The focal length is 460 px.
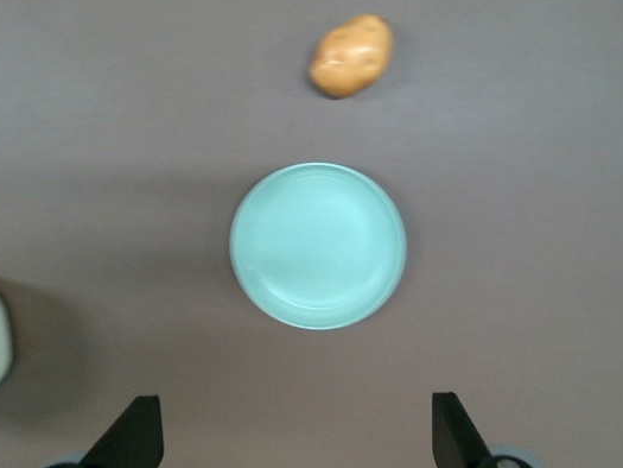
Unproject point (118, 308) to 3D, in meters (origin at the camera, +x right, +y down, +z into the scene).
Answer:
(-0.246, 0.094, 0.590)

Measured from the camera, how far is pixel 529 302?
55.2cm

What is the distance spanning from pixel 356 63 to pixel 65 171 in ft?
1.205

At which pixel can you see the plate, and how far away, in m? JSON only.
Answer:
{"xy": [319, 245], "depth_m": 0.544}

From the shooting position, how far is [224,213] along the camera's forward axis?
0.556 metres

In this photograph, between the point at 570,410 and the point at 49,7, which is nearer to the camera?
the point at 49,7

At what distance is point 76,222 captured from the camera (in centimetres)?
57.1

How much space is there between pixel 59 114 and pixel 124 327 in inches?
10.65

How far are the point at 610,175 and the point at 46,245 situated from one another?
2.250ft

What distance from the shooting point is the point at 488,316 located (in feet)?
1.834

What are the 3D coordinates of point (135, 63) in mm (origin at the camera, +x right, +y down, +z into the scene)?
(-200, -195, 528)

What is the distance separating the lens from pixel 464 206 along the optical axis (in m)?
0.534

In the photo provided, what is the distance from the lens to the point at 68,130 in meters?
0.548

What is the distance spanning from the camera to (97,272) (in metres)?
0.583

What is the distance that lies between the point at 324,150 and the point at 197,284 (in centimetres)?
22.9

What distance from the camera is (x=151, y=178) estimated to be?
553 millimetres

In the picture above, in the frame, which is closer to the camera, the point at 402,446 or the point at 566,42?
the point at 566,42
